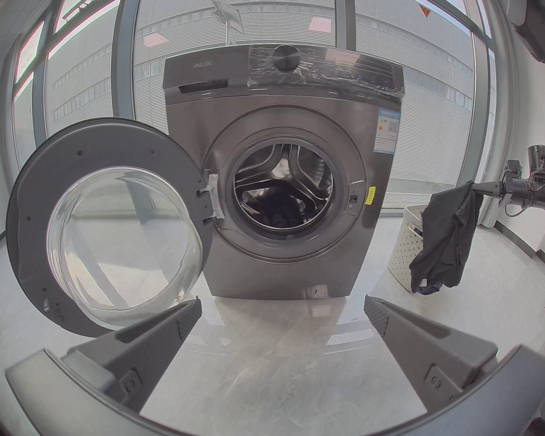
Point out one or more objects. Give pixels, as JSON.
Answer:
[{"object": "open door", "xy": [105, 225]}, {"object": "washing machine", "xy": [286, 179]}]

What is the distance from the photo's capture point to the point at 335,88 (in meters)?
0.307

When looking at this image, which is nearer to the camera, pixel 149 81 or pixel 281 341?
pixel 281 341

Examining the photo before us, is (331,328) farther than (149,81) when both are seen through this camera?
No

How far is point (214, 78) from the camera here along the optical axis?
0.298m

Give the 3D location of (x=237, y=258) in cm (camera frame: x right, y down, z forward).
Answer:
(-11.7, 13.3, 56.0)

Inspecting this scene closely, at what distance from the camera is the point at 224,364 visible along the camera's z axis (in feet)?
1.497

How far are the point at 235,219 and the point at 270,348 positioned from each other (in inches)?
17.91

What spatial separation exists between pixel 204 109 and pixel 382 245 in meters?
1.150

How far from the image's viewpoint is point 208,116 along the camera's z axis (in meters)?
0.350

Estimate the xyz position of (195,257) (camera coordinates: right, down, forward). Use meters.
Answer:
(-0.154, 0.079, 0.324)

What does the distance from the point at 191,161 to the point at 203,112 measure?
0.120m

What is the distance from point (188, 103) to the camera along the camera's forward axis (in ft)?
1.092

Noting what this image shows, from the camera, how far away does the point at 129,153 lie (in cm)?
23.4

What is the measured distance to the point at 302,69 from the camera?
28.8 centimetres

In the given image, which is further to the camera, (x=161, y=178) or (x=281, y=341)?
(x=281, y=341)

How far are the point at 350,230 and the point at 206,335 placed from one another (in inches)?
24.54

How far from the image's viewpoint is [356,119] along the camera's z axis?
342mm
